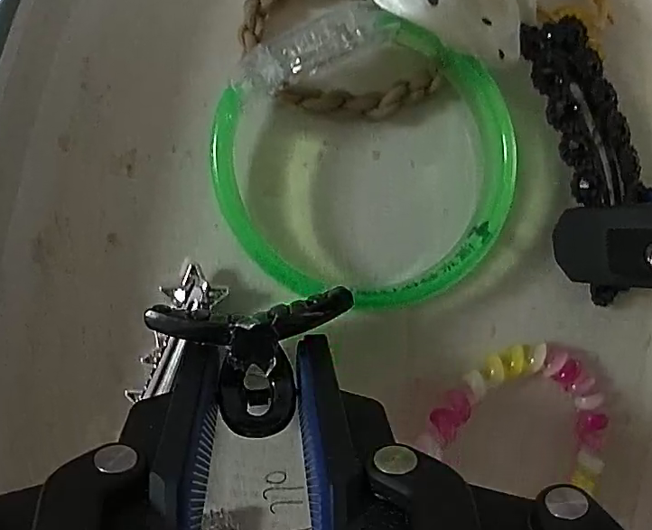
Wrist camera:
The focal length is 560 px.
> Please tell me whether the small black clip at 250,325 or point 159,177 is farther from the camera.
point 159,177
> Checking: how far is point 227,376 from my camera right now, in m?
around 0.115 m
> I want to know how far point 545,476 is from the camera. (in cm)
around 14.4 cm
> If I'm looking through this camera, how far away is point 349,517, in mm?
around 76 mm
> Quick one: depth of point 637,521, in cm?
around 14.9 cm
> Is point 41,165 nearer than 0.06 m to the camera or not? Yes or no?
no
